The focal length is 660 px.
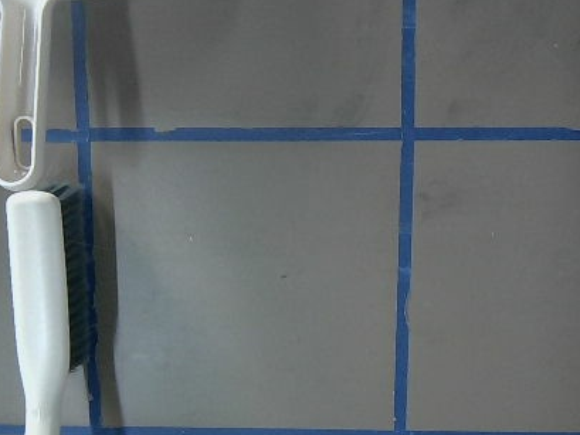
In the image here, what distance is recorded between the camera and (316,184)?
1.624ft

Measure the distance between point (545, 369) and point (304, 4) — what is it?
332mm

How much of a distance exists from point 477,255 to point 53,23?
1.185ft

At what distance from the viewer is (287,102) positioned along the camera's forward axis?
19.23 inches

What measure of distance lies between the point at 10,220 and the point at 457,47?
1.110 ft

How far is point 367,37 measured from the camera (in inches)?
18.82

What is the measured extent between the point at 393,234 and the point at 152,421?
24.6cm

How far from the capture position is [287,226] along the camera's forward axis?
0.50 metres

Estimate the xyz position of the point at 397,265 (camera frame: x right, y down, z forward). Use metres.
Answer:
(0.083, 0.037, 0.499)

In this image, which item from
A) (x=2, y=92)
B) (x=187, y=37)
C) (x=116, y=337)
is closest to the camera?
(x=2, y=92)

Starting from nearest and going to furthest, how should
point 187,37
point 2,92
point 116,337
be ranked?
point 2,92
point 187,37
point 116,337

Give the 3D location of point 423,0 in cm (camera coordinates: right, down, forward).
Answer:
(9.6, -15.6, 47.1)

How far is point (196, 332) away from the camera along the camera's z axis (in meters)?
0.52

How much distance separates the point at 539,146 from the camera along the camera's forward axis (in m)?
0.48

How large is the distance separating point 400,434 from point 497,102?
10.57 inches

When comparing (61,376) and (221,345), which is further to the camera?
(221,345)

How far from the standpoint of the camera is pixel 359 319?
0.51m

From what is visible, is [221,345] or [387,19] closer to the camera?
[387,19]

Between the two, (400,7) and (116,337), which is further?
(116,337)

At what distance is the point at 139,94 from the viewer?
49.6cm

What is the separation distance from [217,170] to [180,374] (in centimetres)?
16.6

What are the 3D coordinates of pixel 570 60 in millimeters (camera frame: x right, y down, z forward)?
(204, -114, 469)

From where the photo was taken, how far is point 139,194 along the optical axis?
50.6cm
